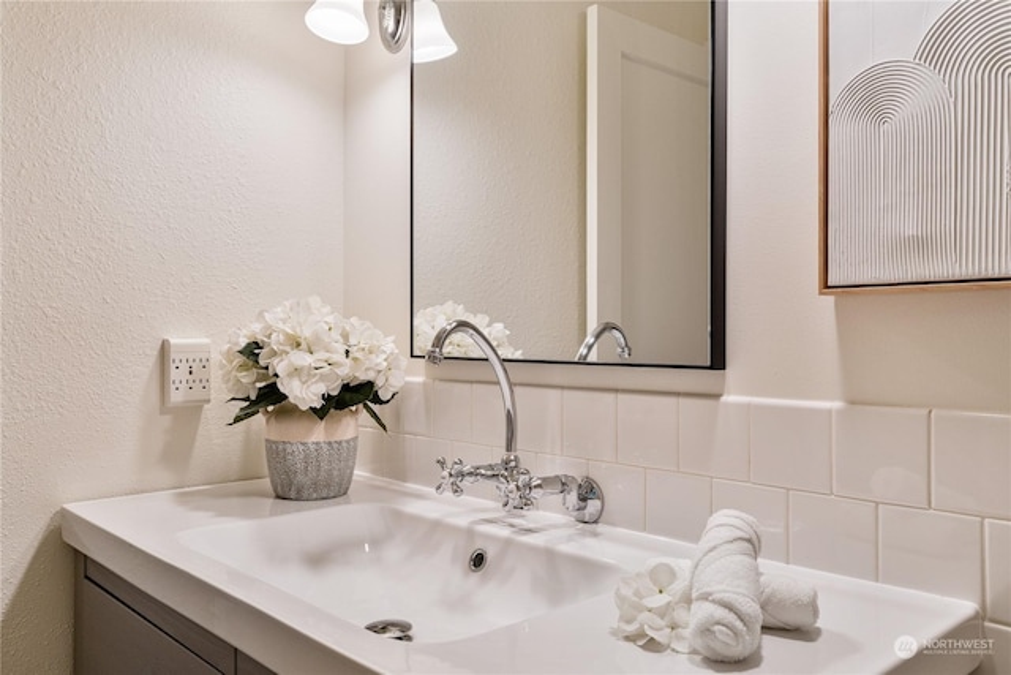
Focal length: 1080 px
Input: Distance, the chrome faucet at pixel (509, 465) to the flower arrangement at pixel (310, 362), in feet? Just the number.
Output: 1.1
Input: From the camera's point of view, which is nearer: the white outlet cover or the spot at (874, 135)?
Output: spot at (874, 135)
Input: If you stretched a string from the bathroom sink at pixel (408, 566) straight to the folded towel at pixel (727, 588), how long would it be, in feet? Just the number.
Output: 2.0
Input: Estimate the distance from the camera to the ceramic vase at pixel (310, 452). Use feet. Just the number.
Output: 5.3
